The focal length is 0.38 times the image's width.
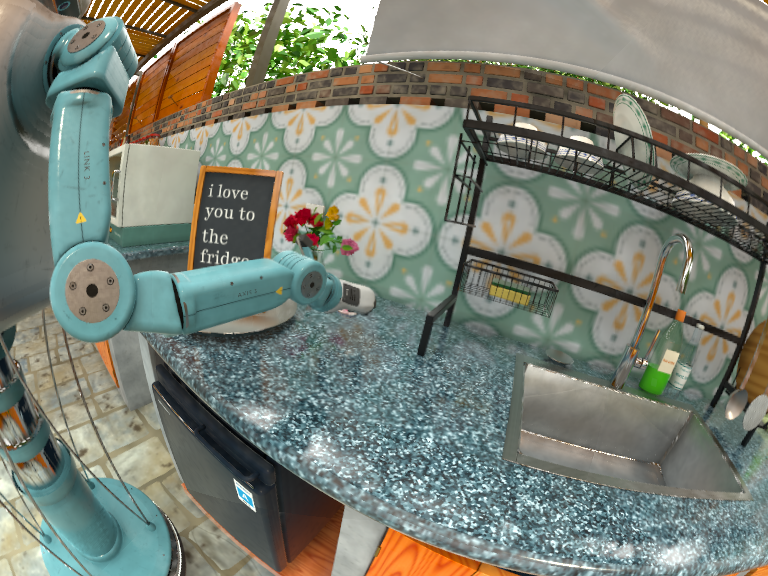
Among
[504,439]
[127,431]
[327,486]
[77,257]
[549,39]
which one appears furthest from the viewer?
[127,431]

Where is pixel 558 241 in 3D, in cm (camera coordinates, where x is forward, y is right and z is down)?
(68.2, 46.1, -12.3)

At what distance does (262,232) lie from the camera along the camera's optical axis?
618mm

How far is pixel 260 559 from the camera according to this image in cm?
56.2

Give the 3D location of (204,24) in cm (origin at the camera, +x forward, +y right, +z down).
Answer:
(127.5, -133.9, -196.5)

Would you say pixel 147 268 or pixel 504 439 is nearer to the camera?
pixel 504 439

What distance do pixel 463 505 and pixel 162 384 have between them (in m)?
0.697

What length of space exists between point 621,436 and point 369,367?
0.699 m

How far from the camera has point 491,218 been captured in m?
0.753

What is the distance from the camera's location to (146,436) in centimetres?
92.1

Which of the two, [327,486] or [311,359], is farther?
[311,359]

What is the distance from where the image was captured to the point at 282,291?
1.209 ft

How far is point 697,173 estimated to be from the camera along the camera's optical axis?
33.5 centimetres

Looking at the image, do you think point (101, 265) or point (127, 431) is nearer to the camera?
point (101, 265)

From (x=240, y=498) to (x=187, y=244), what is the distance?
1153mm

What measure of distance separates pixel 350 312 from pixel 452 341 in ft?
0.889

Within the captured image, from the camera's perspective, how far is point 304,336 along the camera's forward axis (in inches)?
23.31

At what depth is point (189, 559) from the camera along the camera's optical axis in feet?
1.676

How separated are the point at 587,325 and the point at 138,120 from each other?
11.764 feet

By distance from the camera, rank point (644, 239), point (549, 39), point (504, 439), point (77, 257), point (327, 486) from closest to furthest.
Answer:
point (77, 257) → point (327, 486) → point (504, 439) → point (549, 39) → point (644, 239)

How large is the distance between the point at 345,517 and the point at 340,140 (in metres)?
1.020

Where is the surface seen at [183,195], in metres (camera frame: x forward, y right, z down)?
(1.134, -0.953, -0.440)

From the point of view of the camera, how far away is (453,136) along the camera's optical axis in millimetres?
753
